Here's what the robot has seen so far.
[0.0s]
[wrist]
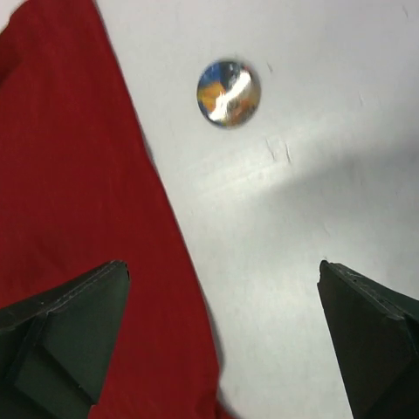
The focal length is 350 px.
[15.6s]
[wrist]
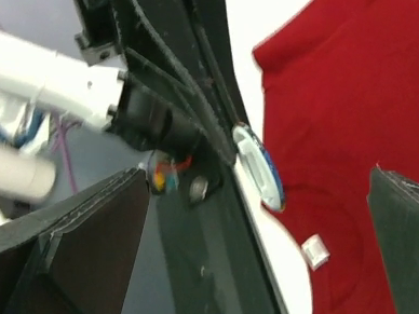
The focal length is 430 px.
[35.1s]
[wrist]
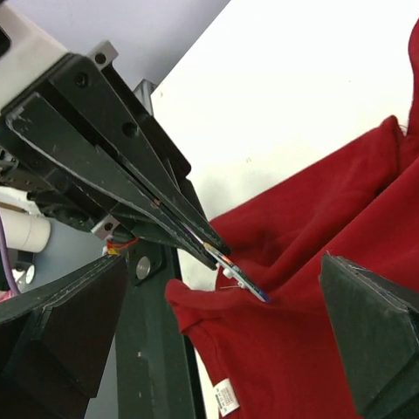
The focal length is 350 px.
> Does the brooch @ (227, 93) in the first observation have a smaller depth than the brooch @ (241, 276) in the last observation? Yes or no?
No.
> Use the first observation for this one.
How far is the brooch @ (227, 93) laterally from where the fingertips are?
6mm right.
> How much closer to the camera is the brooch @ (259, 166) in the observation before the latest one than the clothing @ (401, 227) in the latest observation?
53mm.
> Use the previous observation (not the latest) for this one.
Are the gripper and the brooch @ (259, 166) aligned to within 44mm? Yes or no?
Yes.
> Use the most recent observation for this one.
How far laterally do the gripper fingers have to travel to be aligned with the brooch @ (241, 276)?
11mm right.
